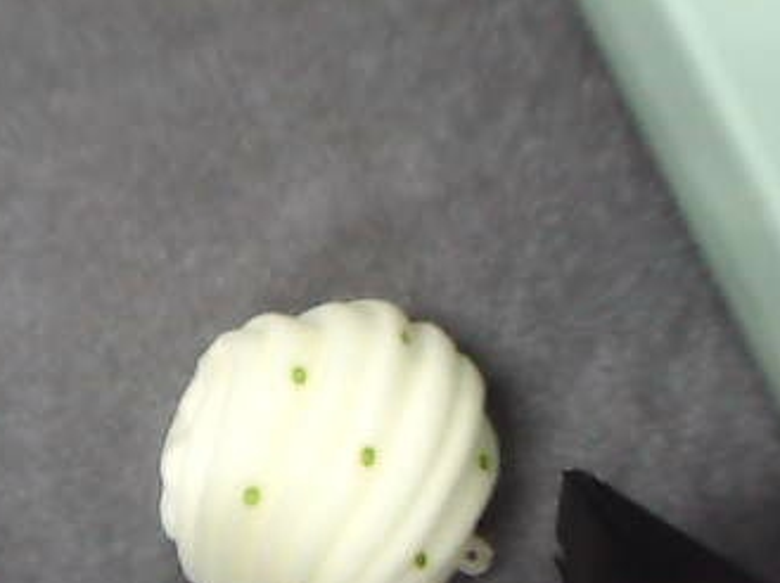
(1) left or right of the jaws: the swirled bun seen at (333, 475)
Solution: right
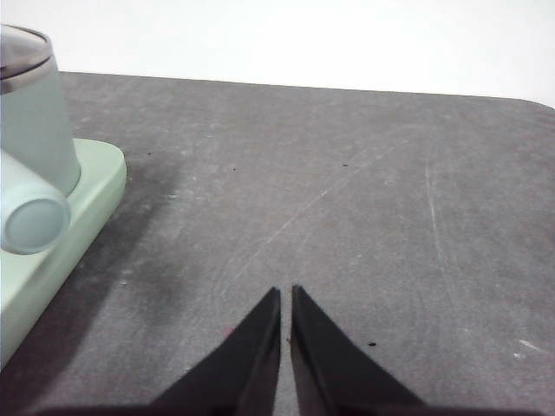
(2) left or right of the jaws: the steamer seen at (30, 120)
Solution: left
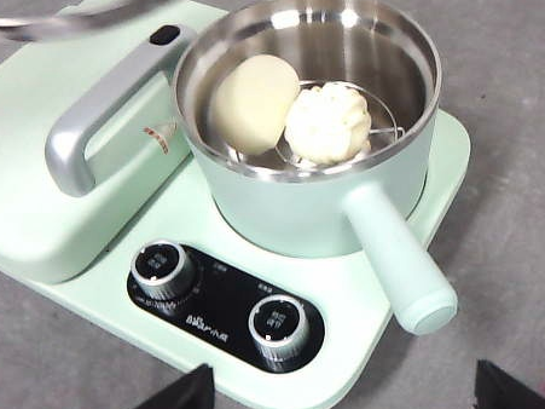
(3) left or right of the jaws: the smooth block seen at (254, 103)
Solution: left
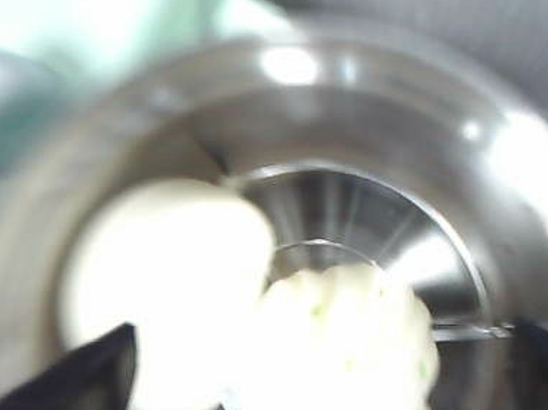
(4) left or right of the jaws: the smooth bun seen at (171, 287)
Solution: left
